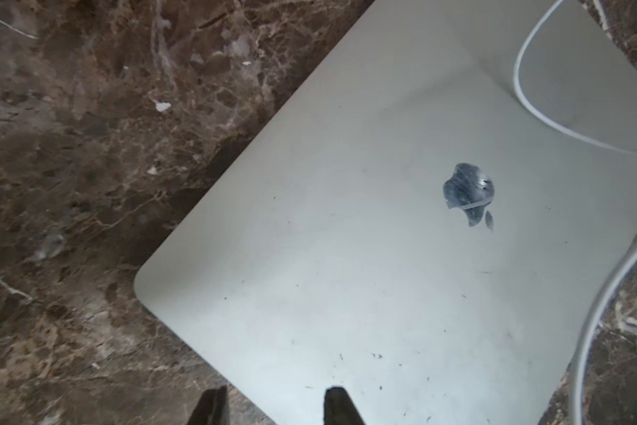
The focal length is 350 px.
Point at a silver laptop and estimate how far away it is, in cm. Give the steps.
Pixel: (393, 256)
Endpoints: (300, 87), (578, 330)
Size in the image = √((578 - 300)² + (330 - 87)²) = 369 px
Physical size ≈ 20.6 cm
Distance = focal length · physical size / size in the image = 350 · 20.6 / 369 = 19.5 cm
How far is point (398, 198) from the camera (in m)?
0.18
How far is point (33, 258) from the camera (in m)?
0.16
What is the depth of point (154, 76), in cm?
17.7
